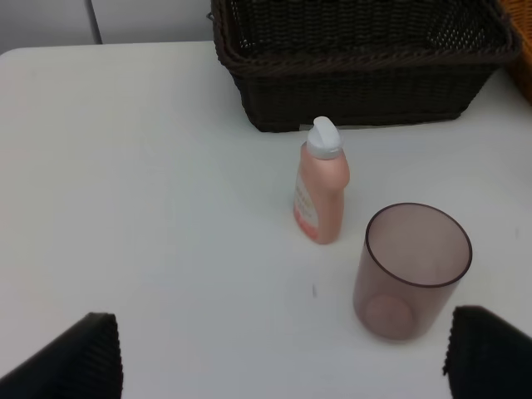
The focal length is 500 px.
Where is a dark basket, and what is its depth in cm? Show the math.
Location: (357, 84)
Opposite edges: (225, 66), (499, 66)
Size in the image = 499 - 225 = 274 px
Physical size ~ 25.9 cm
Distance = focal length * physical size / size in the image = 500 * 25.9 / 274 = 47.3 cm
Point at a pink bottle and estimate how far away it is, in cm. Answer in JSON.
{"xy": [322, 192], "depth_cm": 41.5}
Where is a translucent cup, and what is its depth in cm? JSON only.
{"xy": [411, 270], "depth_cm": 40.5}
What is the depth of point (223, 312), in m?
0.418
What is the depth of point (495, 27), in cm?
53.8
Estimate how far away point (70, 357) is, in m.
0.089
